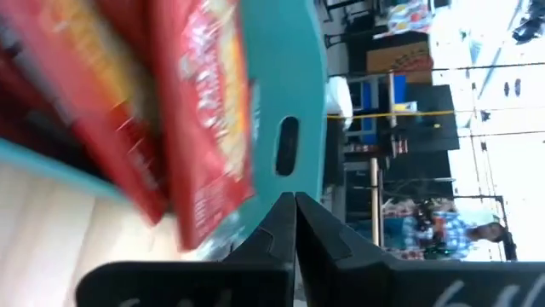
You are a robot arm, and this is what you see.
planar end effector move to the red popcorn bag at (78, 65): left 3.2in; up 2.0in
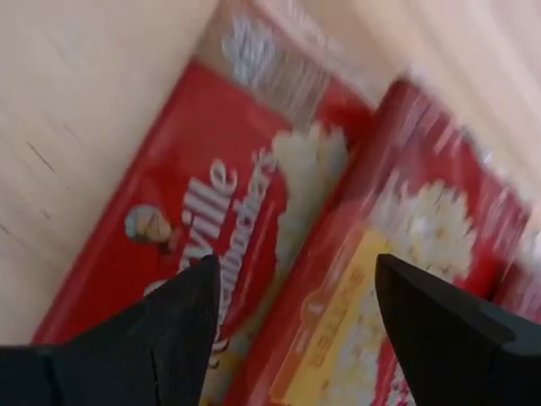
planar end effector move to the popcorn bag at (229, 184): left 0.9in; up 0.8in
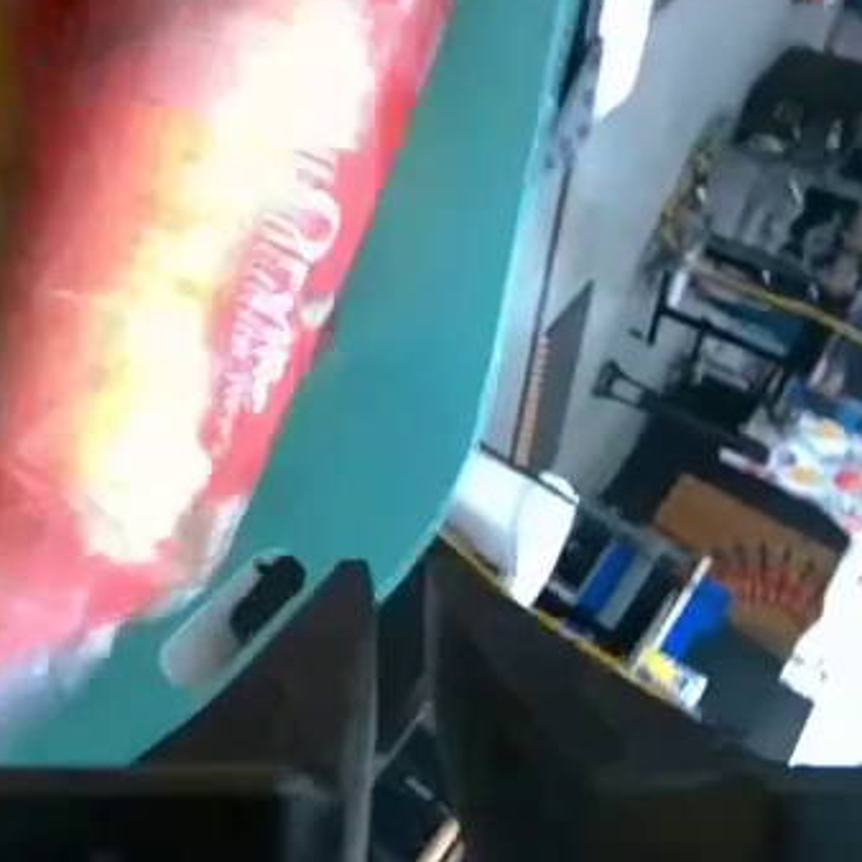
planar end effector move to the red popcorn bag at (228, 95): left 1.1in; up 2.5in
